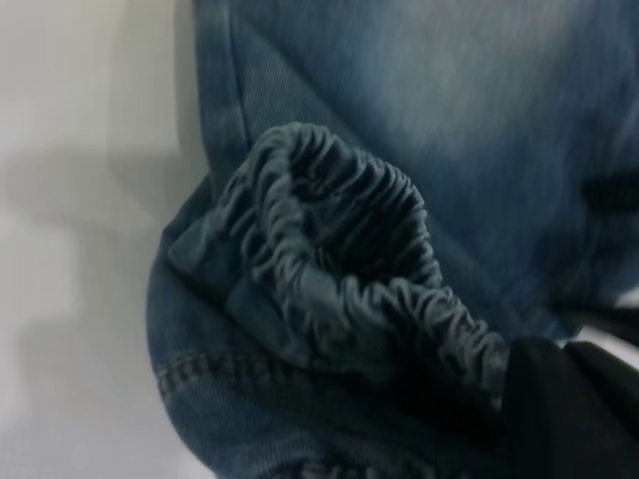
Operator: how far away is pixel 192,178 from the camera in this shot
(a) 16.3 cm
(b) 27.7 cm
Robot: b
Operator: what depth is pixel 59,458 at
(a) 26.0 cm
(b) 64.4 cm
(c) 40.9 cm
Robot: a
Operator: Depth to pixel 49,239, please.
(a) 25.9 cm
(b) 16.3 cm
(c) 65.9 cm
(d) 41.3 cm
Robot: a
